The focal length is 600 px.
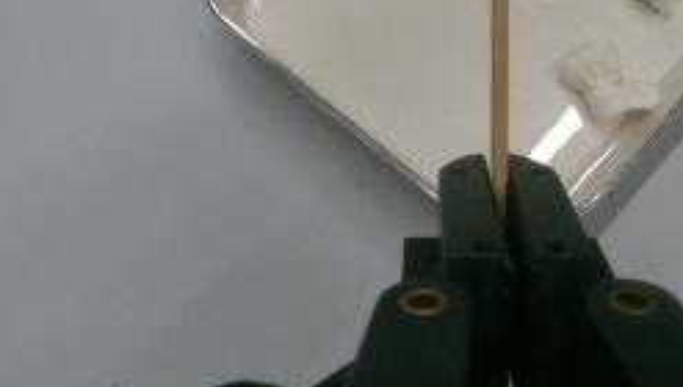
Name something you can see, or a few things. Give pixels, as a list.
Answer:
- wooden skewer (499,6)

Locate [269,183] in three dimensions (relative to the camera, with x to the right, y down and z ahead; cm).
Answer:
(-2.0, -0.3, 18.1)

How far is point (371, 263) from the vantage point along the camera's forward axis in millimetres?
165

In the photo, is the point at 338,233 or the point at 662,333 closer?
the point at 662,333

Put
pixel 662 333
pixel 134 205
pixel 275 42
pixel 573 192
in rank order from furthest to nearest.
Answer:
pixel 275 42, pixel 134 205, pixel 573 192, pixel 662 333

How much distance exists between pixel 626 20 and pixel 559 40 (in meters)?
0.025

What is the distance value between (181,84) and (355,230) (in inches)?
3.11

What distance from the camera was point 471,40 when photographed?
0.636 ft

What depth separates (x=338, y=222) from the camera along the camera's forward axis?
0.565 feet

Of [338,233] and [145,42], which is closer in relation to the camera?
[338,233]

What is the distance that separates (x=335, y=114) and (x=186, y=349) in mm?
72

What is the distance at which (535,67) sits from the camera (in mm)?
185

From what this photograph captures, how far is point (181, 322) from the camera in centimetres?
16.5

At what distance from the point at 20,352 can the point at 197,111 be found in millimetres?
81

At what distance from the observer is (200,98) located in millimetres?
199

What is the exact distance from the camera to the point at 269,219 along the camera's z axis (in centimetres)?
17.5

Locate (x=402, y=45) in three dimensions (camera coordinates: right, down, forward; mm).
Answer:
(20, -49, 197)

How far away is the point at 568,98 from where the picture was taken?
0.586 ft
